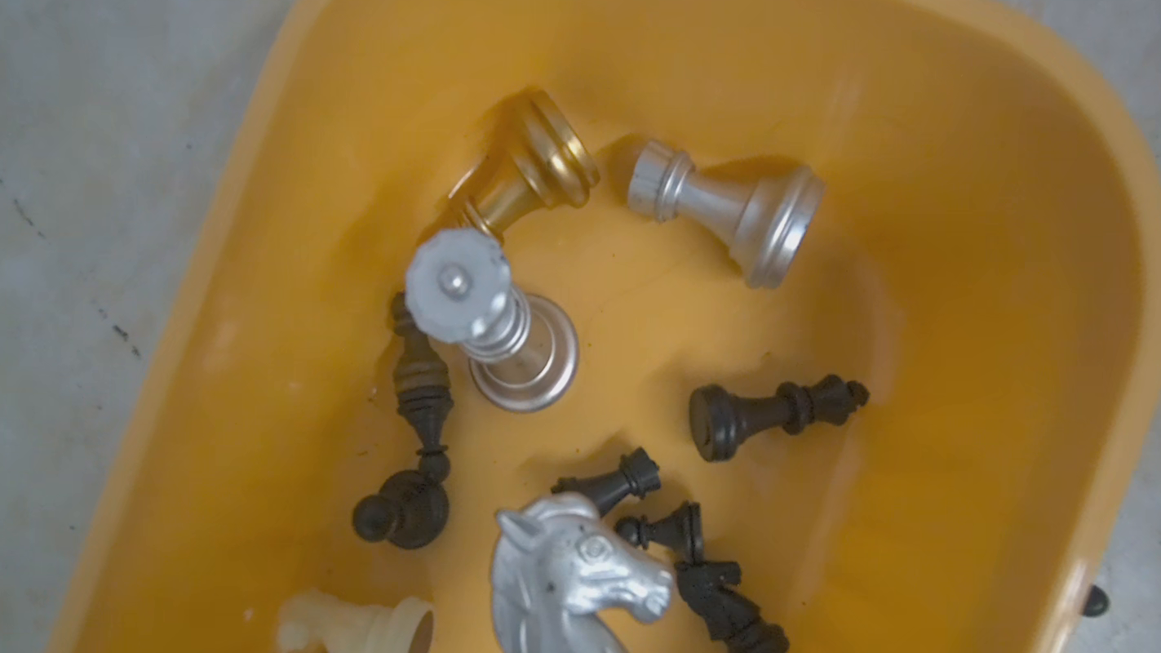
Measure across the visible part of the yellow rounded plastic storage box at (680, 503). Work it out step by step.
True size ~ 16.1 cm
Opposite edges: (169, 321), (1064, 641)
Apparent size = sqrt((1064 - 169)**2 + (641 - 321)**2) = 950 px
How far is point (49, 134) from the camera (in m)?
0.179
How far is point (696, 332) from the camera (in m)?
0.155
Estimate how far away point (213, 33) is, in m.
0.176
